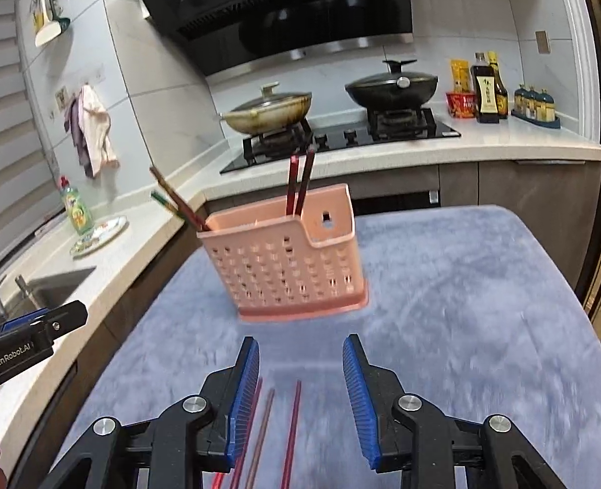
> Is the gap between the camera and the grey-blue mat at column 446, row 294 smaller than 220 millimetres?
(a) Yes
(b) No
(b)
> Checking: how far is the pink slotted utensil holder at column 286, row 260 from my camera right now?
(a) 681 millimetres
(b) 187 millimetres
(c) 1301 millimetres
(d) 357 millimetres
(d)
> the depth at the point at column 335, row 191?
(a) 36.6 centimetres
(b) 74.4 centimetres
(a)
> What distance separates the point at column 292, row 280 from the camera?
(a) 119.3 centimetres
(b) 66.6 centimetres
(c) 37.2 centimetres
(c)
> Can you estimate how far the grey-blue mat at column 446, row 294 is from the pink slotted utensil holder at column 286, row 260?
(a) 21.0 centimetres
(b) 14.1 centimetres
(a)
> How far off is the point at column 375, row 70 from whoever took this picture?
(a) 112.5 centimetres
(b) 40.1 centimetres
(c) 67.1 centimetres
(a)
